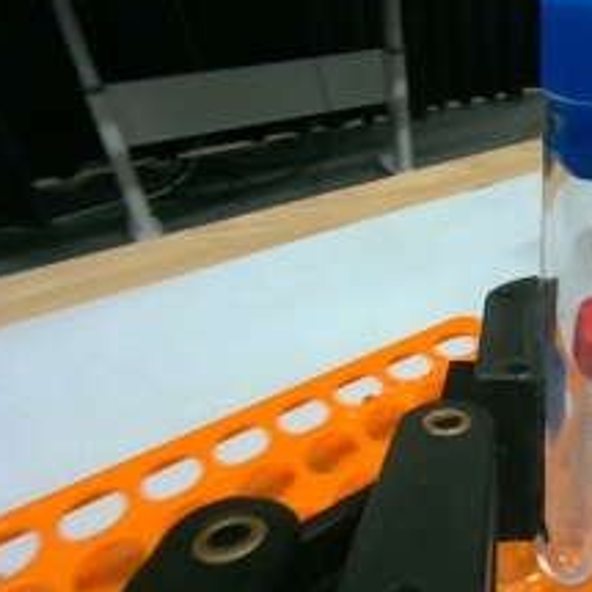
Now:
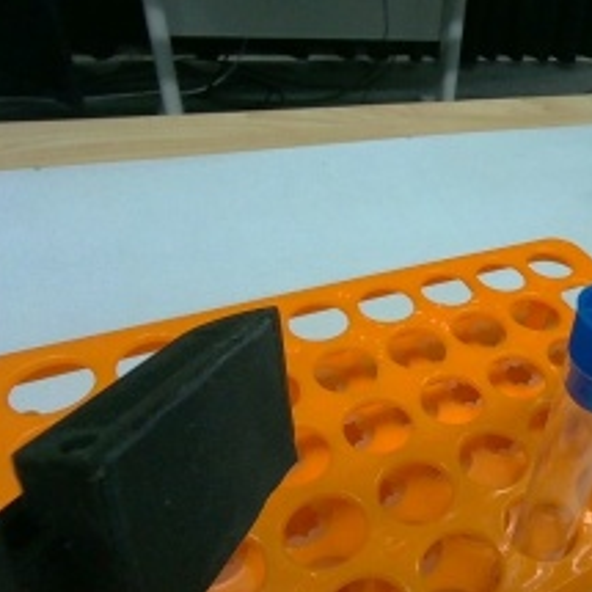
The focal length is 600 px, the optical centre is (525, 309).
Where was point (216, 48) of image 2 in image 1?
[174, 146]
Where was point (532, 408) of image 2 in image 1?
hidden
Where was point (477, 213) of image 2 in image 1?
[407, 291]
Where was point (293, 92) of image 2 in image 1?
[255, 175]
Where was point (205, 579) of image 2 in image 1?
on the gripper
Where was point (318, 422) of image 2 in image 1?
hidden
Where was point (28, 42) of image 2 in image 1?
out of view
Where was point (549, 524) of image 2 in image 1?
out of view
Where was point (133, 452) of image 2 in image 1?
on the gripper
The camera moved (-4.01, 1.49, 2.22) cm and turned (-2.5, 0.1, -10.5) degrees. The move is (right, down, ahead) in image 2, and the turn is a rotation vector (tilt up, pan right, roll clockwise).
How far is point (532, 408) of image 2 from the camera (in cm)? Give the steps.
In image 1: hidden, so can't triangulate
Depth by eye ≈ 17.3 cm
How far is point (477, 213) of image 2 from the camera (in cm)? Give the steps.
In image 1: (407, 291)
Lens distortion: small
Without the rotation = (407, 291) rotated by (2.5, -0.1, 10.5) degrees = (413, 243)
Disparity in x = 413 - 477 = -64 px
Pixels from centre = 413 - 525 = -112 px
Depth = (focal length * move right - pixels from centre * move ahead) / disparity = (600 * (-4.01) - (-112) * 2.22) / (-64) = (-2406 - (-248.64)) / (-64) = -2157.36 / (-64) = 33.7 cm
